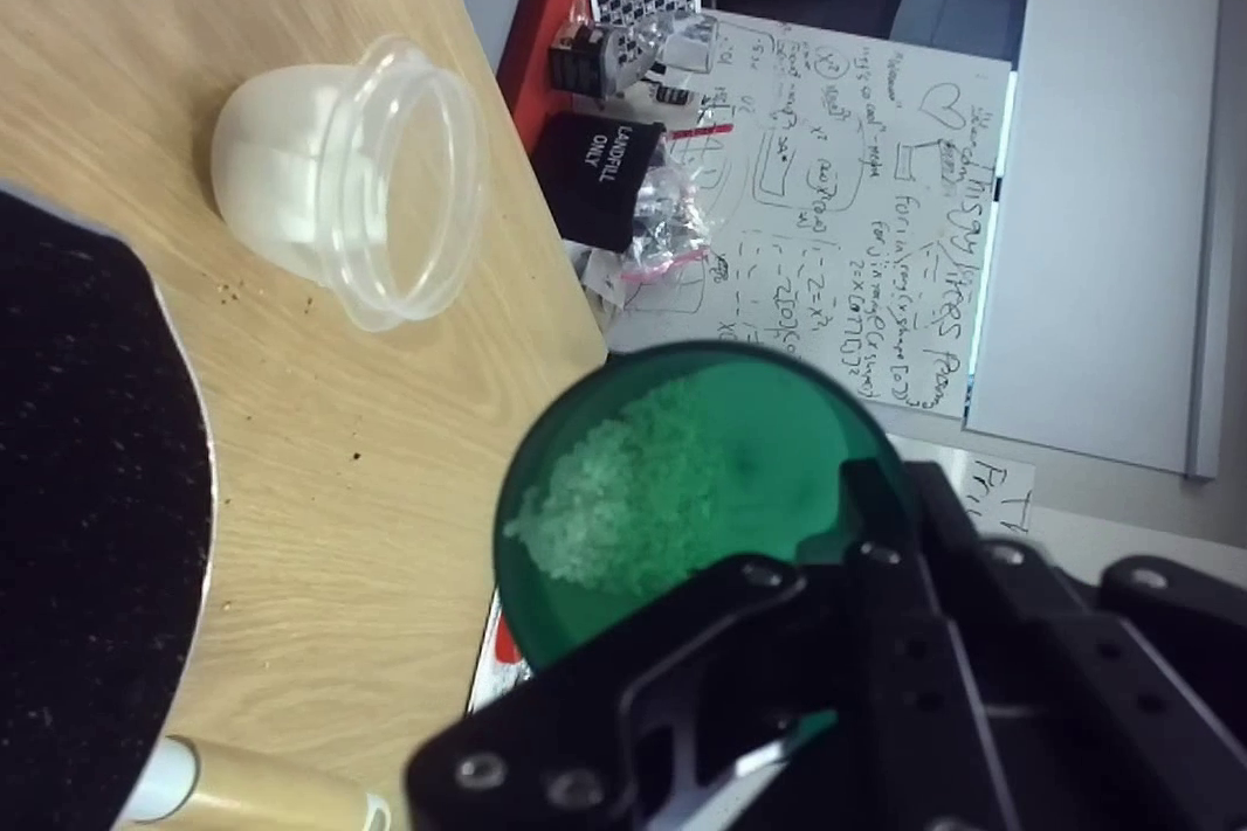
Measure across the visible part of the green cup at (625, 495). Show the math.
Physical size ~ 7.7 cm
Opposite edges: (494, 543), (864, 410)
Apparent size = sqrt((864 - 494)**2 + (543 - 410)**2) = 393 px
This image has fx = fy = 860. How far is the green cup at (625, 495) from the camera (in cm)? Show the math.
Depth = focal length * physical size / apparent size = 860 * 7.7 / 393 = 16.8 cm
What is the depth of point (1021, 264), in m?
4.325
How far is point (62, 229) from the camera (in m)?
0.146
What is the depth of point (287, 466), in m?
0.382
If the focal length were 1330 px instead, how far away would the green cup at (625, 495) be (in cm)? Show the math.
Depth = focal length * physical size / apparent size = 1330 * 7.7 / 393 = 26.1 cm
